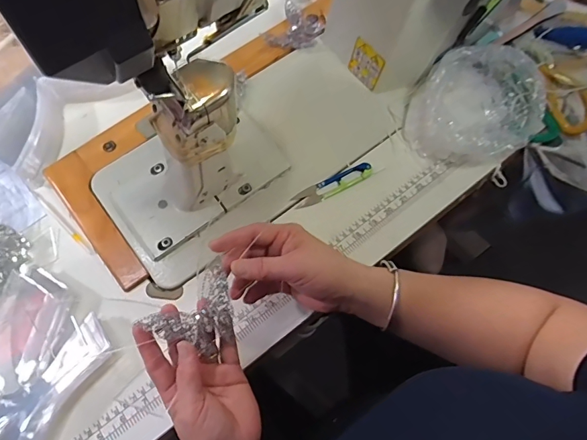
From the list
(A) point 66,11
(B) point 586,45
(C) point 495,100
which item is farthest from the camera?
(B) point 586,45

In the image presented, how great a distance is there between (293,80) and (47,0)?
0.433 m

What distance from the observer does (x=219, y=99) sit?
35.9cm

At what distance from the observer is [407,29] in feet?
1.621

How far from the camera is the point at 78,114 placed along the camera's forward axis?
0.577 meters

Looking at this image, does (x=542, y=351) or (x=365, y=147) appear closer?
(x=542, y=351)

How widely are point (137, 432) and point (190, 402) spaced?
0.106 m

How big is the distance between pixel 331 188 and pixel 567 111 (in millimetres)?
320

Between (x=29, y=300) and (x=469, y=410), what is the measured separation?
1.364ft

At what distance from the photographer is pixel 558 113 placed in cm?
57.1

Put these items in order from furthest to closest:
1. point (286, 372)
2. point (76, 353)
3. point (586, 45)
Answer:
point (286, 372), point (586, 45), point (76, 353)

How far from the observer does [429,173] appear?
21.17 inches

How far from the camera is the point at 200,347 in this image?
14.42 inches

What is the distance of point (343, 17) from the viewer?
1.787ft

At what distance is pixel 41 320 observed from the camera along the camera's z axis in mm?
420

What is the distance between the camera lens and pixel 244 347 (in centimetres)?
44.2

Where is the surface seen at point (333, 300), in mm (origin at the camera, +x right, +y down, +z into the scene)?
(34, 71, 387)

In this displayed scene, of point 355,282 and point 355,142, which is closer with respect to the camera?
point 355,282

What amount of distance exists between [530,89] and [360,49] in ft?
0.666

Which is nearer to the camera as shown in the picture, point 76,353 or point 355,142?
point 76,353

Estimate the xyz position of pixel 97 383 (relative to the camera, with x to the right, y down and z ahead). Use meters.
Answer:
(-0.200, 0.166, 0.421)

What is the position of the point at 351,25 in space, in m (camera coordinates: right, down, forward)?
(0.071, -0.243, 0.542)

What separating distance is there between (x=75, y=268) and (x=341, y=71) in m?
0.425
